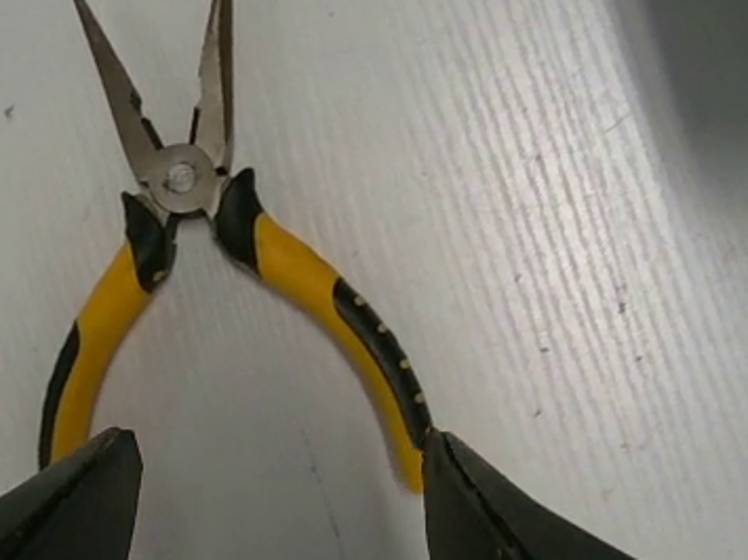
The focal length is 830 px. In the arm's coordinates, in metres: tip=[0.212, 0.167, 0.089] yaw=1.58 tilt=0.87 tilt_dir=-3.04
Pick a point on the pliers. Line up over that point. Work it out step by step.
Pliers: pixel (188, 180)
Spot straight below the gripper: (322, 415)
Gap right in the image ~ -0.034 m
Gap up in the image ~ 0.063 m
Image right, in the arm's axes = (cos(yaw), sin(yaw)) = (cos(1.58), sin(1.58)) = (-0.009, 1.000)
Image up, in the arm's axes = (-sin(yaw), cos(yaw)) = (-1.000, -0.009)
Move = gap right * image right + gap up * image up = -0.034 * (-0.009, 1.000) + 0.063 * (-1.000, -0.009) = (-0.063, -0.035) m
New position = tip + move = (0.212, 0.167) + (-0.063, -0.035) = (0.149, 0.132) m
Distance to move = sqrt((-0.063)**2 + (-0.035)**2) = 0.072 m
Already lined up (within 0.02 m)? 0.072 >= 0.02, so no
